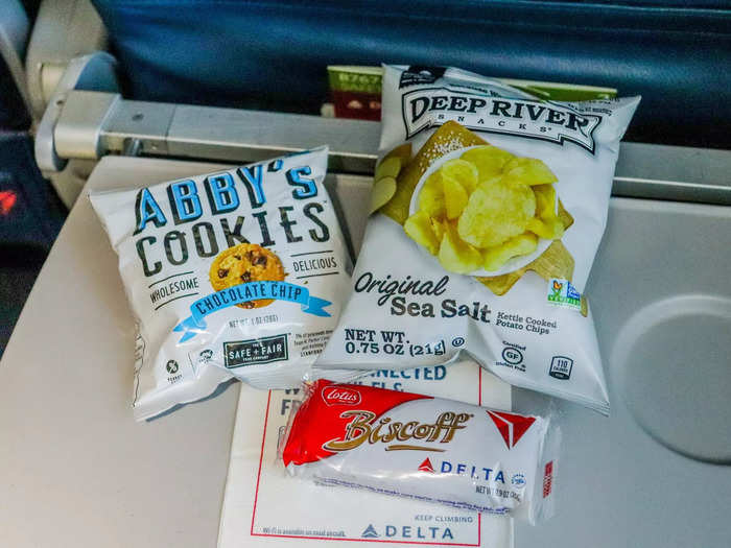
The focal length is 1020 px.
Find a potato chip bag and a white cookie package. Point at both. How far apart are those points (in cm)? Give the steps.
Potato chip bag: at (482, 235), depth ~ 46.6 cm
White cookie package: at (228, 277), depth ~ 48.6 cm
Gap in the image plane ~ 12.0 cm
Depth gap = 48.6 - 46.6 = 2.0 cm
Distance = sqrt(gap in the image plane**2 + depth gap**2) = sqrt(12.0**2 + 2.0**2) = 12.2 cm
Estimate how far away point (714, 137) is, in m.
0.59
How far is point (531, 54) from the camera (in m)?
0.56
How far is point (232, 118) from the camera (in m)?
0.57
